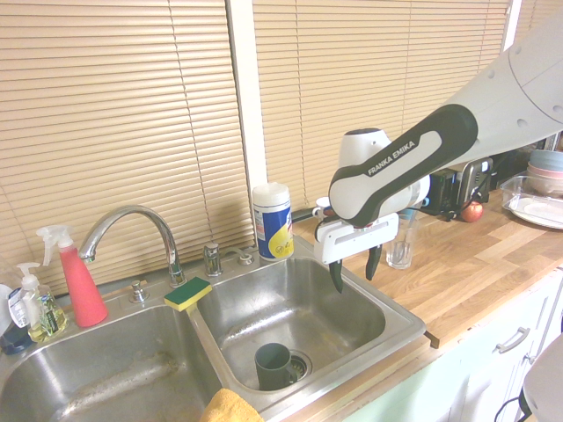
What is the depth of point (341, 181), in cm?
55.1
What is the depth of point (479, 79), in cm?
40.9
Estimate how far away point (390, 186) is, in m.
0.49
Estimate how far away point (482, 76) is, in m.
0.41
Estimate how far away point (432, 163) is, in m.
0.44
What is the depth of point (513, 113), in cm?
38.2
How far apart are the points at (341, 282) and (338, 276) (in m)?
0.02
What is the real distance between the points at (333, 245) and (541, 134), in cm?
39.1
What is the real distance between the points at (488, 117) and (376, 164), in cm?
14.8
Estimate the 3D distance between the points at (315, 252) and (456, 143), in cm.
37.3
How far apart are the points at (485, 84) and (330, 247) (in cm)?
39.2
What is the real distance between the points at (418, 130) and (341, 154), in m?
0.23
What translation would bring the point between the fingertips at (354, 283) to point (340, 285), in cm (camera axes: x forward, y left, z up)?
-3.6, 3.8, 0.4
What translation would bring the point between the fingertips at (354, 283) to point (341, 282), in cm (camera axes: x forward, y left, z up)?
-3.8, 3.7, 1.0
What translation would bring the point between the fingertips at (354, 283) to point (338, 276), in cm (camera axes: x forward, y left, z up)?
-5.0, 4.6, 2.5
